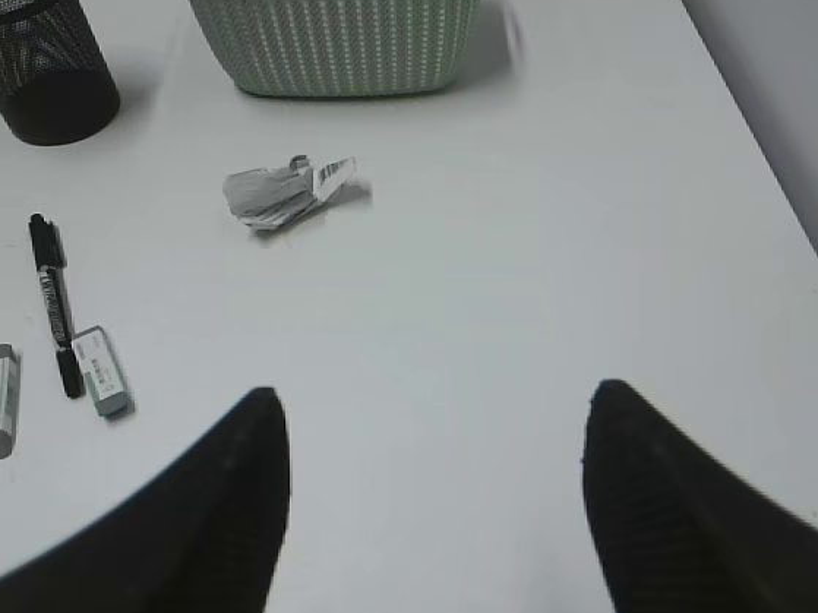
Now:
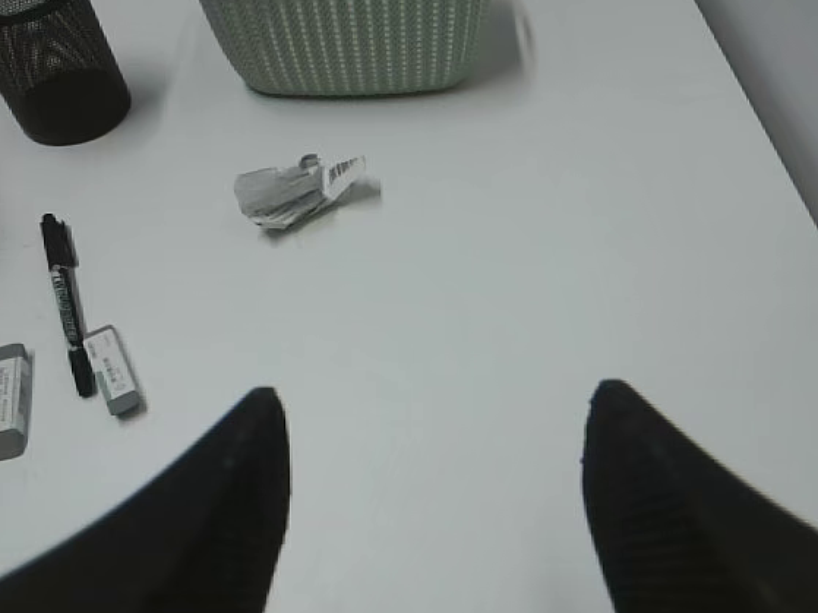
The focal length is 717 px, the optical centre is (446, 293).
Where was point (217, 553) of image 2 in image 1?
on the gripper
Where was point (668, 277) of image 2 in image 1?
[656, 278]
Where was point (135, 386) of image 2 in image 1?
[123, 387]
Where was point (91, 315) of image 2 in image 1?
[78, 315]
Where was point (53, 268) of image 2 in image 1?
[41, 269]
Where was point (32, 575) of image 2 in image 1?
on the gripper
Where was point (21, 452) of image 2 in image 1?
[8, 453]
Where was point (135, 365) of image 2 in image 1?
[123, 365]
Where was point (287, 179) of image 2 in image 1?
[277, 179]
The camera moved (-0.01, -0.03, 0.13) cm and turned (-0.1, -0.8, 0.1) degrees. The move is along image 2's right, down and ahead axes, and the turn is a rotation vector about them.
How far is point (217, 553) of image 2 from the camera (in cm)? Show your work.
In image 1: it moves with the camera, so can't triangulate
Estimated depth ≈ 8.6 cm
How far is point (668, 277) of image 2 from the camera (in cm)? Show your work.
In image 1: (656, 278)
Lens distortion: small
With the camera's turn undone = (656, 278) rotated by (0.1, 0.8, -0.1) degrees = (667, 276)
Shift in x = 667 − 668 = -1 px, too small to triangulate
Estimated depth ≈ 40.8 cm
